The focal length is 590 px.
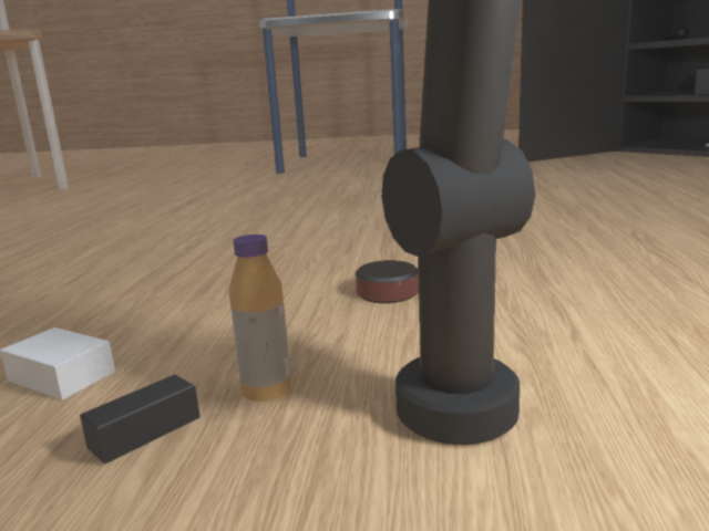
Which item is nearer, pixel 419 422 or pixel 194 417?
pixel 419 422

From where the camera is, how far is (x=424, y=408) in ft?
1.530

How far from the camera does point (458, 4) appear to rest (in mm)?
376

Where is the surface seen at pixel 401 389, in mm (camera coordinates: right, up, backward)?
(39, -103, -491)

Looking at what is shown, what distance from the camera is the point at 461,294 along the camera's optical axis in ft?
1.473

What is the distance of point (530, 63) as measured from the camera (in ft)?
5.684

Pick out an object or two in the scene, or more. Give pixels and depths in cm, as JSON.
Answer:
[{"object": "box", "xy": [58, 362], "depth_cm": 56.9}, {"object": "block", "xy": [140, 417], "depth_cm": 48.4}, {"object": "can", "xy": [387, 281], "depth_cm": 75.4}, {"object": "bottle", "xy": [258, 322], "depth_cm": 52.5}]

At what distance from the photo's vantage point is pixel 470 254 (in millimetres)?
440

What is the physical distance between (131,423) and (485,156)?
34.6cm

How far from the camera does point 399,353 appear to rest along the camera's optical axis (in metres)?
0.628

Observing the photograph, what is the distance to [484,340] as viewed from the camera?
46.7 cm

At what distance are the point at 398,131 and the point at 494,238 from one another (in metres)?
1.411

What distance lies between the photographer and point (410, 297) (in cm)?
77.1

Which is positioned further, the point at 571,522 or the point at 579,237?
the point at 579,237

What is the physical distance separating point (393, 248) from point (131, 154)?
2075 mm

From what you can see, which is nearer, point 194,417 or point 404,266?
point 194,417

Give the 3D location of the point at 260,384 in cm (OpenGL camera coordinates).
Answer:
(-8.6, -10.9, -54.4)

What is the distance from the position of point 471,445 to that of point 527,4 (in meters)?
1.550
